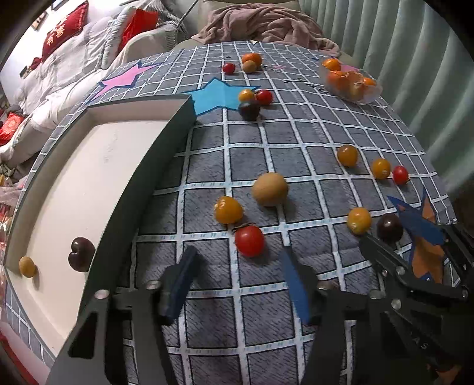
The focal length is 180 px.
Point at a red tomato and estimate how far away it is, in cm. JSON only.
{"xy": [249, 237], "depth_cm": 11.5}
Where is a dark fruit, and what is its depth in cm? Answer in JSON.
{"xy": [389, 226], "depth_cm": 11.5}
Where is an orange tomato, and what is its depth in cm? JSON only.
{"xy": [333, 64], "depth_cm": 22.5}
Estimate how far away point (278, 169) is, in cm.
16.2
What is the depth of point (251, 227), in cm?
11.9
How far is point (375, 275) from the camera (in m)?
0.111
